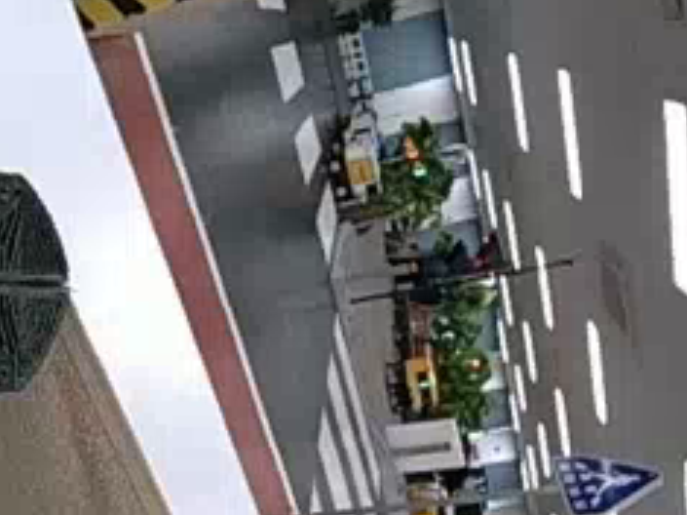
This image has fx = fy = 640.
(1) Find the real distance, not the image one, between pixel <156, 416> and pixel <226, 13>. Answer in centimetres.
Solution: 489.4 cm
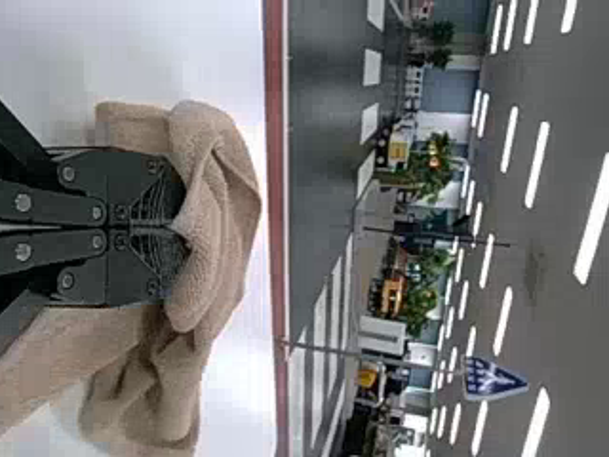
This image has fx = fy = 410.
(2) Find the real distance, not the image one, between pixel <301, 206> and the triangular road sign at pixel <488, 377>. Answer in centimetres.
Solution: 213.3 cm
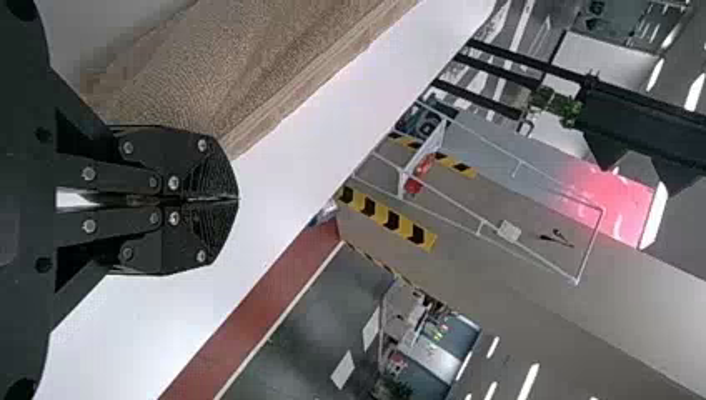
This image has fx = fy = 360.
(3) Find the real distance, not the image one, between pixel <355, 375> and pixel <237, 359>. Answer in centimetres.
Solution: 632.7 cm
